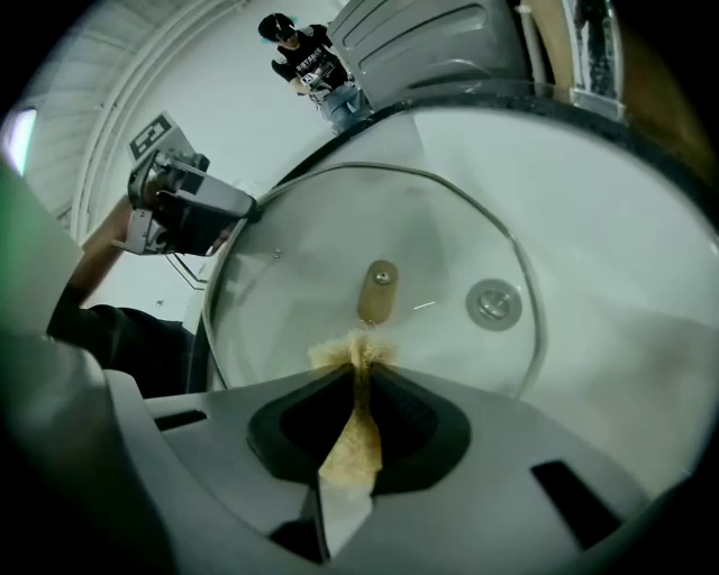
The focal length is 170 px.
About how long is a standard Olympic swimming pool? 50 metres
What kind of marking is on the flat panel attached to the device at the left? A black-and-white square marker
Range to the drain at pixel (494, 302)? about 15.3 centimetres
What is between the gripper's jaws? A yellowish, sponge-like piece
camera to the spot at (490, 254) distance pls about 17.0 centimetres
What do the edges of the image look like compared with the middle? The corners are dark and the view is curved, as with a fisheye lens.
How far is the spot at pixel (380, 290) from where the picture was taken? about 19.5 centimetres
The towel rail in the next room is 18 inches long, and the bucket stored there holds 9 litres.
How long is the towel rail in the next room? 18 inches
